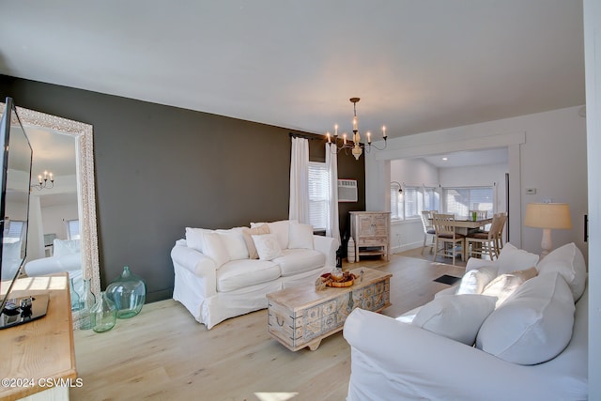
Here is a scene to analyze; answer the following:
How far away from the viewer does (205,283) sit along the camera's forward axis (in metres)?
2.73

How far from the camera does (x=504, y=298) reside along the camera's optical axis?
57.3 inches

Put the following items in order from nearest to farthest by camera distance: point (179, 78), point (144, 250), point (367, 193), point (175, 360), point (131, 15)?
point (131, 15) < point (175, 360) < point (179, 78) < point (144, 250) < point (367, 193)

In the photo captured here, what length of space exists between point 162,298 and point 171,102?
7.96 feet

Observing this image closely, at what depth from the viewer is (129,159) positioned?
3.25m

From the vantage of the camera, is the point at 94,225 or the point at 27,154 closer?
the point at 27,154

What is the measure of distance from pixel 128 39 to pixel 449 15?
2.24 m

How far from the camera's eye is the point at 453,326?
3.88ft

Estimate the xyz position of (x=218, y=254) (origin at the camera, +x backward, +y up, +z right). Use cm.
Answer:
(-307, -60, -91)

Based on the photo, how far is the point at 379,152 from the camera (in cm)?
588

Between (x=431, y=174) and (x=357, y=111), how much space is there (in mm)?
5176

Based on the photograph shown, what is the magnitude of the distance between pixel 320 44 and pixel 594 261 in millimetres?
2028

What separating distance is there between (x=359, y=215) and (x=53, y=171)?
4.53m

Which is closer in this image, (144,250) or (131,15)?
(131,15)

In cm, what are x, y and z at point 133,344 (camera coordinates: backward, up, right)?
(-243, -125, -145)

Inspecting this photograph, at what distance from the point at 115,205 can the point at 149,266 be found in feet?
2.71

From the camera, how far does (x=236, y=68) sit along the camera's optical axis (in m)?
2.50

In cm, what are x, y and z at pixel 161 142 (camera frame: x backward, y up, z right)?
(-347, 73, -174)

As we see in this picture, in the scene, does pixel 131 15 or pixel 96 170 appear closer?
pixel 131 15

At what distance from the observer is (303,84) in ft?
9.37

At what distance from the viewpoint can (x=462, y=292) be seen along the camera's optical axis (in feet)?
5.72

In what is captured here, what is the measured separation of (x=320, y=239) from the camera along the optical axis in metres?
4.02

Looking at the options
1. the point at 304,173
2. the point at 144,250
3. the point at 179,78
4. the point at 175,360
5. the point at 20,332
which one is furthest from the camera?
the point at 304,173
